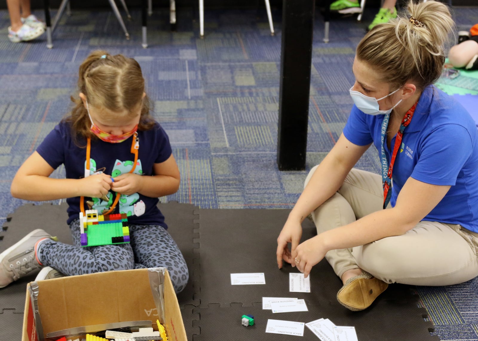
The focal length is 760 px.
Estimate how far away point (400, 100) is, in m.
2.016
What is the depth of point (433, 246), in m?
2.087
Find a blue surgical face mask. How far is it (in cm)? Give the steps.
Location: (370, 102)
Edges: (352, 98), (394, 107)
Span in pixels = sqrt((394 - 352)^2 + (107 - 98)^2) = 43 px
Actual span ≈ 11.5 cm
Depth = focal length * actual span / span in pixels = 760 * 11.5 / 43 = 203.3 cm
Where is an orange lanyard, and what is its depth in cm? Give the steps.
Location: (87, 170)
Edges: (82, 211), (136, 132)
Span in pixels = sqrt((136 - 82)^2 + (211 - 132)^2) = 96 px
Actual span ≈ 27.4 cm
Depth = focal length * actual span / span in pixels = 760 * 27.4 / 96 = 216.9 cm
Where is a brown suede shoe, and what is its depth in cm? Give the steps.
Location: (360, 291)
Edges: (338, 302), (384, 282)
Span in pixels = sqrt((384 - 338)^2 + (302 - 282)^2) = 50 px
Actual span ≈ 14.0 cm
Depth = focal length * actual span / span in pixels = 760 * 14.0 / 50 = 212.8 cm
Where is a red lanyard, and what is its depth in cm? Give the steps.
Location: (394, 154)
Edges: (383, 208), (417, 101)
Span in pixels = sqrt((417 - 383)^2 + (208 - 101)^2) = 112 px
Actual span ≈ 30.7 cm
Depth = focal length * actual span / span in pixels = 760 * 30.7 / 112 = 208.3 cm
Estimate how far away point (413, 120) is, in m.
2.051
